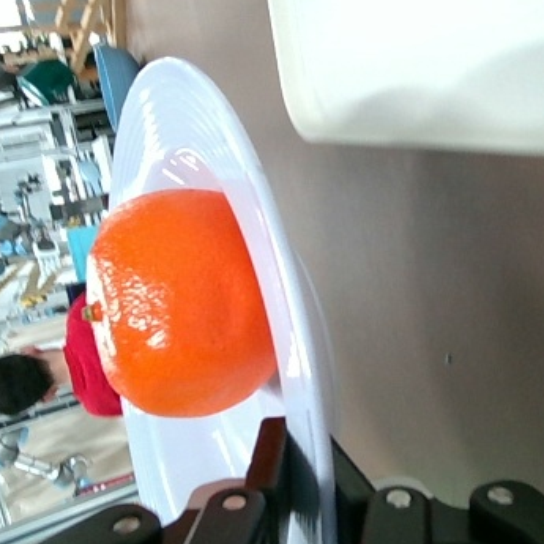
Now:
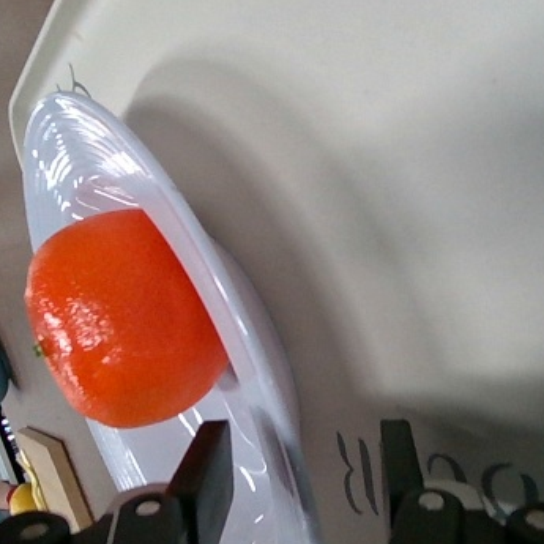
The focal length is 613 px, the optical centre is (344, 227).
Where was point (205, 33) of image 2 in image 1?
out of view
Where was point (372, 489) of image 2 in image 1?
out of view
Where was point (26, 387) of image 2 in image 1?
hidden
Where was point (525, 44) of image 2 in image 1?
out of view
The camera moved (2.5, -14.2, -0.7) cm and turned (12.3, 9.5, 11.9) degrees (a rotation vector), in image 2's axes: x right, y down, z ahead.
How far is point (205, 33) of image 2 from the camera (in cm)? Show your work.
Same point in image 1: out of view, so can't triangulate
Estimated depth ≈ 18.5 cm
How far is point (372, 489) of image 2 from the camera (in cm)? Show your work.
Same point in image 1: out of view, so can't triangulate
Estimated depth ≈ 18.7 cm
